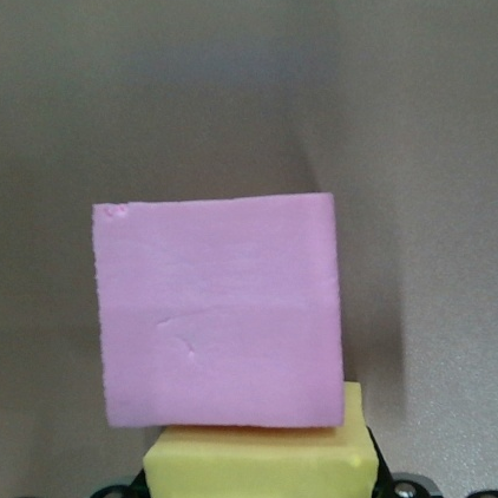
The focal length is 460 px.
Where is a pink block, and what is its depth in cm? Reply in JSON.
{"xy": [221, 307], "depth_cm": 11.8}
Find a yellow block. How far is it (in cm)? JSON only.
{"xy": [249, 495], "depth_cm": 11.0}
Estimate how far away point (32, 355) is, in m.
0.183
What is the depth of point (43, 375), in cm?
18.3
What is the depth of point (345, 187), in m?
0.170
